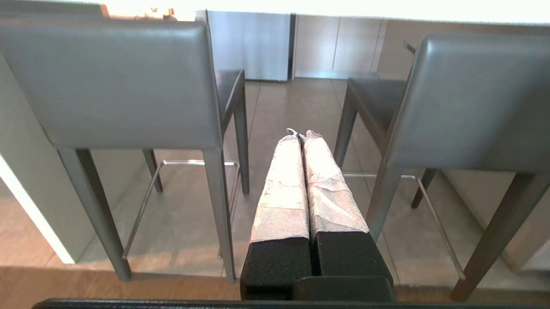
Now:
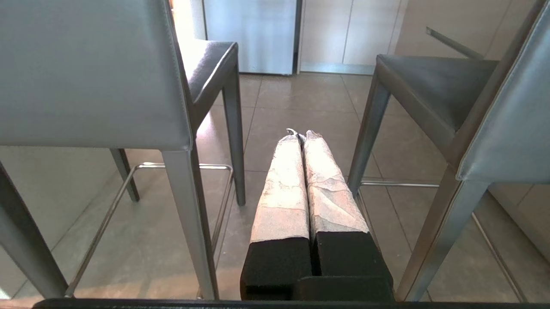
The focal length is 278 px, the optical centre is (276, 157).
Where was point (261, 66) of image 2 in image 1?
[260, 73]
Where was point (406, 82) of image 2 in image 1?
[362, 102]
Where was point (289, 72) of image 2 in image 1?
[285, 78]
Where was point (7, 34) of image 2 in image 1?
[126, 88]
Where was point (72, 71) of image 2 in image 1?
[157, 106]
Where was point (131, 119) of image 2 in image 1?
[187, 132]
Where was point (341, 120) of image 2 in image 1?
[330, 122]
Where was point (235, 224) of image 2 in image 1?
[241, 208]
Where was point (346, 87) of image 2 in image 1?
[335, 92]
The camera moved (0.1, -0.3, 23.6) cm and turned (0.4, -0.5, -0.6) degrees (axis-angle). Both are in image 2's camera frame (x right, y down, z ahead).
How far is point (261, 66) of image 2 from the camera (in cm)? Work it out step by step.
Match in image 1: (260, 73)
Lens distortion: small
Corrected for the turn = (260, 73) rotated by (-0.4, 0.5, 0.6) degrees = (263, 75)
Disparity in y = 75 − 66 = 9 px, too small to triangulate
Depth ≈ 204.9 cm
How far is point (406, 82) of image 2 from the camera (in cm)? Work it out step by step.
Match in image 1: (362, 102)
Lens distortion: small
Corrected for the turn = (362, 102) rotated by (-0.4, 0.5, 0.6) degrees = (365, 105)
Disparity in x = 365 − 406 = -41 px
Pixels from centre = 365 − 276 = 89 px
Depth = (focal length × move right − pixels from centre × move ahead) ÷ disparity = (278 × 0.1 − 89 × 23.6) ÷ (-41) = (27.8 − 2100.4) ÷ (-41) = -2072.6 ÷ (-41) = 50.6 cm
